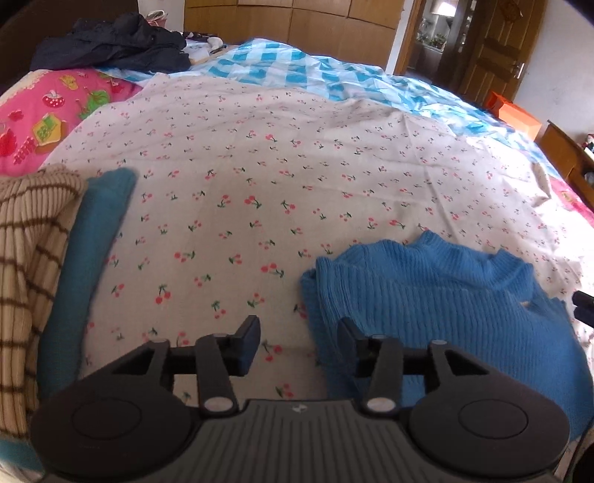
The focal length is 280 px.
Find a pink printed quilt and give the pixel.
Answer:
[48, 111]

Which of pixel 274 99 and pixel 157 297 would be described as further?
pixel 274 99

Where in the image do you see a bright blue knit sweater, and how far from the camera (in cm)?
(437, 297), 20.9 cm

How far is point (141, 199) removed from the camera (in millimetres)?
264

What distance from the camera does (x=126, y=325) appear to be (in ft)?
0.60

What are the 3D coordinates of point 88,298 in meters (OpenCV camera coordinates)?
(-0.179, 0.034, 0.183)

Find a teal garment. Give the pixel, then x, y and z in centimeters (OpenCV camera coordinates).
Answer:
(89, 252), at (-18.1, -0.5, 18.9)

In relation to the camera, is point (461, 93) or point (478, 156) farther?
point (461, 93)

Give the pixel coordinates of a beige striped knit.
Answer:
(29, 260)

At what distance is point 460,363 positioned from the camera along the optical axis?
0.255 ft

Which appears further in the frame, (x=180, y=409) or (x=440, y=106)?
(x=440, y=106)

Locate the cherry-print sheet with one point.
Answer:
(260, 178)

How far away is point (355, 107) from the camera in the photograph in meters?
0.54

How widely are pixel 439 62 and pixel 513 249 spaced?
4600 mm

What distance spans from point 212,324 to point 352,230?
0.17 m

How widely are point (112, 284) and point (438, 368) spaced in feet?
0.81

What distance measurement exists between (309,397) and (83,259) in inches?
8.28

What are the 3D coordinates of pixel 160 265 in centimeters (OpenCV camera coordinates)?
(-12.0, 0.6, 22.0)

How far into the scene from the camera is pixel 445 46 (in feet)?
9.37

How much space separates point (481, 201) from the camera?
387 millimetres

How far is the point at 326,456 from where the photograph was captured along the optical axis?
44mm

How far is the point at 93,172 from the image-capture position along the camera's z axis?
0.27m
